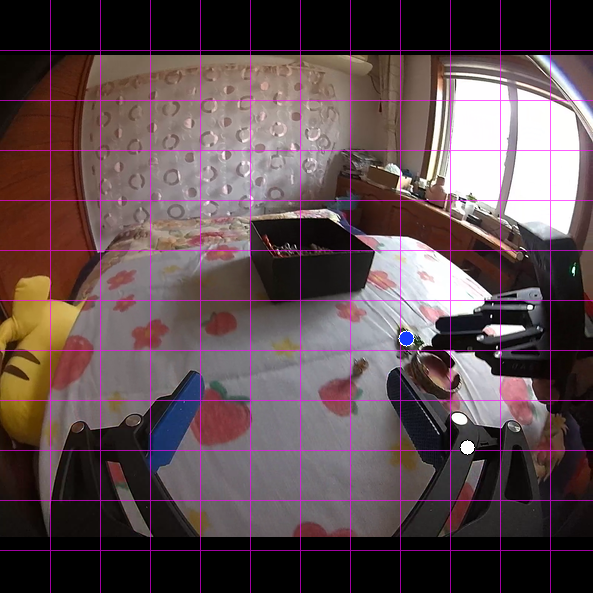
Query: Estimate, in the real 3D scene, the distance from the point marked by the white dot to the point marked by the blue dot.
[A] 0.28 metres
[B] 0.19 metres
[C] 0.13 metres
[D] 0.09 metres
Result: [B]
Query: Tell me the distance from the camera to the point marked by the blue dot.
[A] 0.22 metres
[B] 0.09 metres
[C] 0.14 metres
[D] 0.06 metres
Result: [A]
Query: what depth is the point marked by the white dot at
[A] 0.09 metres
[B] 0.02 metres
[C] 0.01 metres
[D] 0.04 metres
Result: [D]
